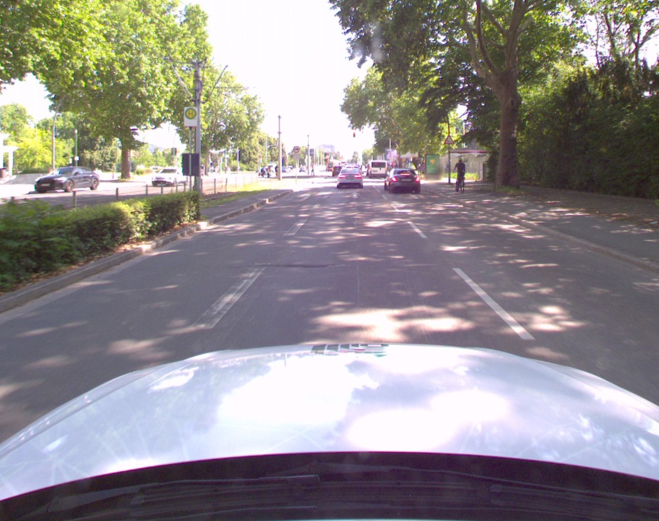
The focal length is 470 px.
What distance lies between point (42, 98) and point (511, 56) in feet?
138

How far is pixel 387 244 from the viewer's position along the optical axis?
31.3 feet

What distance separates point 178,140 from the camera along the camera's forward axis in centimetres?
6982

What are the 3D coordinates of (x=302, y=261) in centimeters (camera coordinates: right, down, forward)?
(-43, -1, 787)

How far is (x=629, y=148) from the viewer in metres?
16.8

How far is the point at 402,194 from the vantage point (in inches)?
1027

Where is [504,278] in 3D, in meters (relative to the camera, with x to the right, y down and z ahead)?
(2.48, 0.22, 6.81)

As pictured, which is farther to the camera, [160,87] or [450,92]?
[160,87]

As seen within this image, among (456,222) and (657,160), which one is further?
(657,160)

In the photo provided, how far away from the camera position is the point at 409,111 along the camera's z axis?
45.2 metres

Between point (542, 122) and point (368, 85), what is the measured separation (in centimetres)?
4377

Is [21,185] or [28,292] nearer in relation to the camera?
[28,292]

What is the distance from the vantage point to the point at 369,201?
2080cm

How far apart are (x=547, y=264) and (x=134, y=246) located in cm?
746

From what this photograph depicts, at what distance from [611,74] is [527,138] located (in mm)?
8147

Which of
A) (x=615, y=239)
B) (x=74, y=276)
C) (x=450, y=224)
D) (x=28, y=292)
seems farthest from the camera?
(x=450, y=224)

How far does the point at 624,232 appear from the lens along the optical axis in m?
10.1

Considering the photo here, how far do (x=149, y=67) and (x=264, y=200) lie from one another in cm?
2556

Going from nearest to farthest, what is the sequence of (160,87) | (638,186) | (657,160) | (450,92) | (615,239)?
(615,239) → (657,160) → (638,186) → (450,92) → (160,87)

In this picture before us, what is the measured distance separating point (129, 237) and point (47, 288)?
11.0 ft

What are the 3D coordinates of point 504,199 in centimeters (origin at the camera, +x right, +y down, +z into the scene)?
(712, -248, 1897)

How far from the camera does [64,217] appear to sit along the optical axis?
7627 millimetres

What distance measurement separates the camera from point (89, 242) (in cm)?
836
